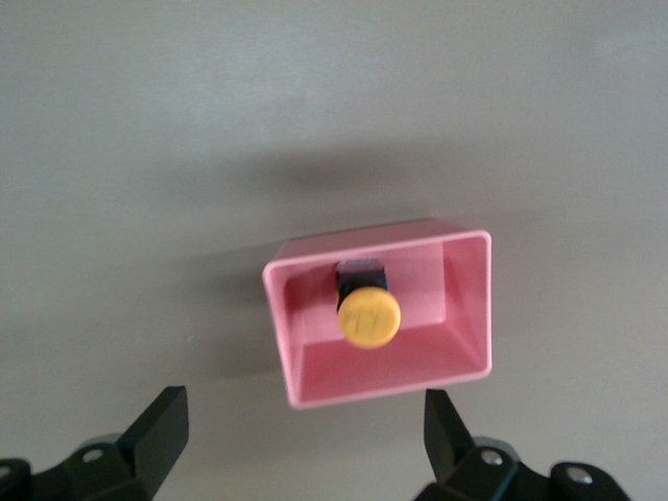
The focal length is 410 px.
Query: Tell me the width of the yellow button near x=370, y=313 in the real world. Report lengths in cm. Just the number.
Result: 3.8
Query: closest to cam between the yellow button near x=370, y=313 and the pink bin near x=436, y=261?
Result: yellow button
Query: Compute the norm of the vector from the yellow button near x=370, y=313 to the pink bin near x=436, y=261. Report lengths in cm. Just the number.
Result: 10.5
